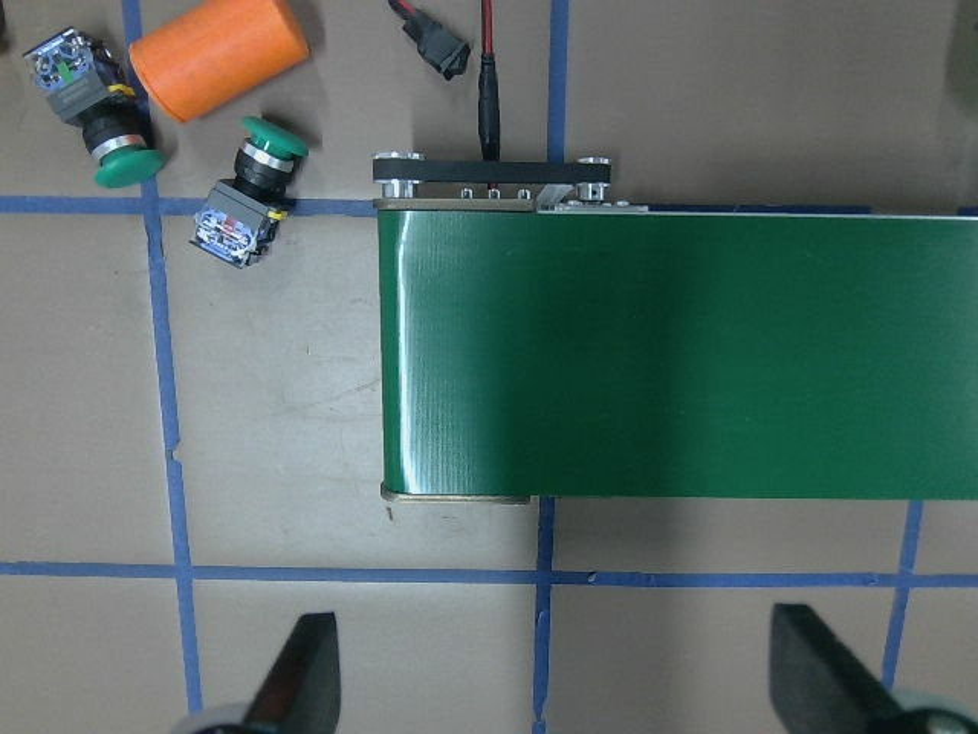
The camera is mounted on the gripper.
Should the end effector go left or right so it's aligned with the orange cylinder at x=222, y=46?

left

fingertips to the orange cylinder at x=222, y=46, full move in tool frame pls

15.3 centimetres to the left; 19.8 centimetres up; 22.4 centimetres forward

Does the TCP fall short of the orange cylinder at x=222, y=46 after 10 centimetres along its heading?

yep

